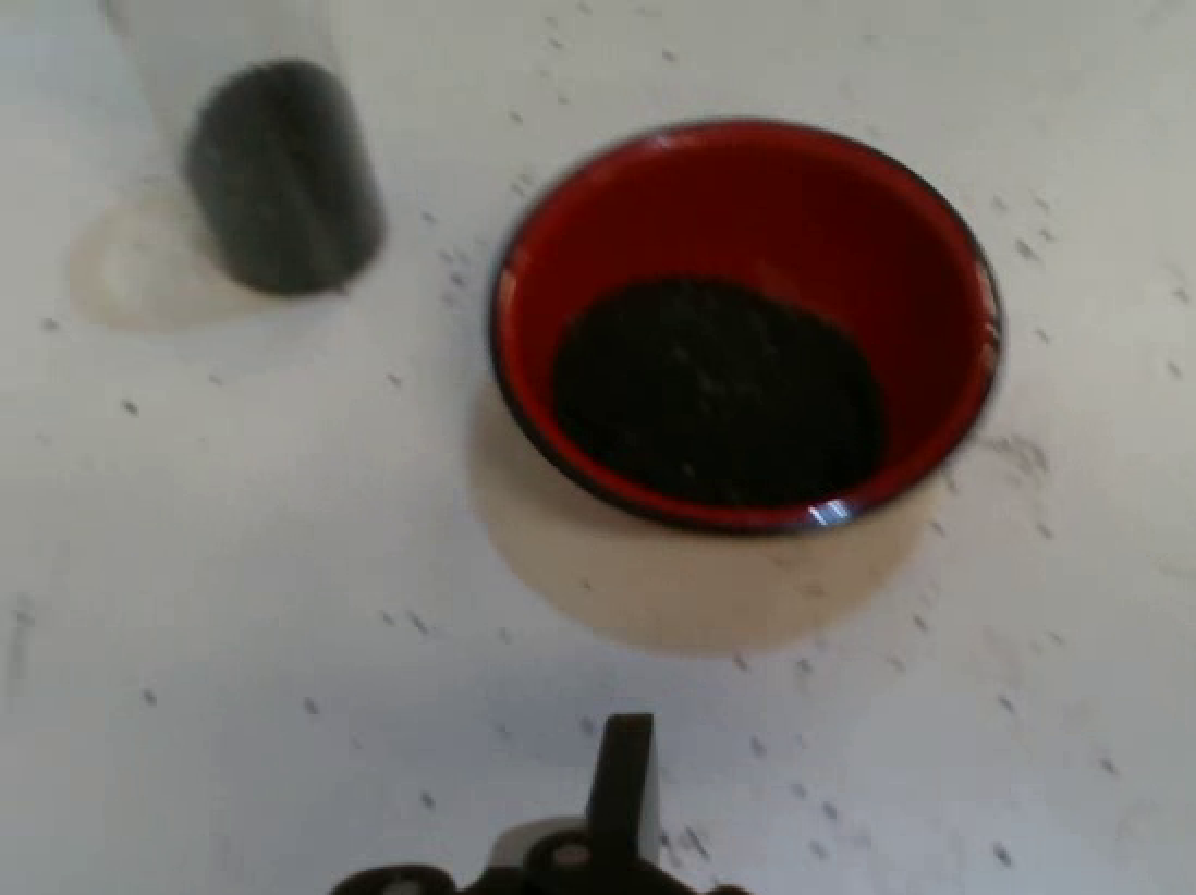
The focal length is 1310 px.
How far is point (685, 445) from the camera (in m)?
0.412
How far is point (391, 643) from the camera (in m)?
0.406
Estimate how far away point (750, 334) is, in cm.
43.9
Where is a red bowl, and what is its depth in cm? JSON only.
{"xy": [746, 323], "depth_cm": 44.2}
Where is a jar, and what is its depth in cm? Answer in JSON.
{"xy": [266, 151], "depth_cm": 41.8}
